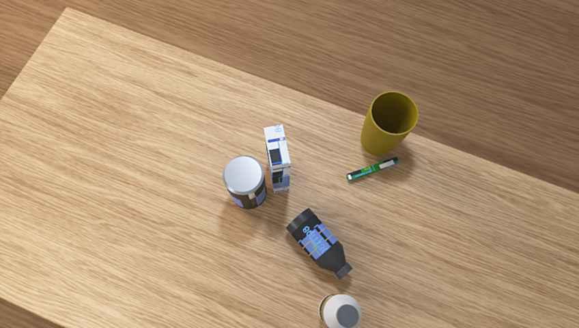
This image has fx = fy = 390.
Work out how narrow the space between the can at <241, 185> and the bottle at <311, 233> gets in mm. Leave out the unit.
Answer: 66
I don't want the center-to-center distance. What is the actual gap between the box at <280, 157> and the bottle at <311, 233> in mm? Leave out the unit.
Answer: 53
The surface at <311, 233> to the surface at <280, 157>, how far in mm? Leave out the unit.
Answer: 155
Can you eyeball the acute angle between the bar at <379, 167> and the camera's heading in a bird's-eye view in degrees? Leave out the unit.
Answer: 68
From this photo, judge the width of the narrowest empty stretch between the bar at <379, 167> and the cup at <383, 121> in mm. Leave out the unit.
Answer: 13
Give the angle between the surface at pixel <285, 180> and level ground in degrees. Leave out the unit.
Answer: 90
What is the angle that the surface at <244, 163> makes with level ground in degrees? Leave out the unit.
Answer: 0
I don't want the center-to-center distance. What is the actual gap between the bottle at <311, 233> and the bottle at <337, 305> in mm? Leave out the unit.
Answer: 23
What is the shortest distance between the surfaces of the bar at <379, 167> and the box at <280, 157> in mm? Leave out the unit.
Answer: 112
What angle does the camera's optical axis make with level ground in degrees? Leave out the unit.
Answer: 72
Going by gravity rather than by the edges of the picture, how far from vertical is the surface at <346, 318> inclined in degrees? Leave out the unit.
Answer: 90
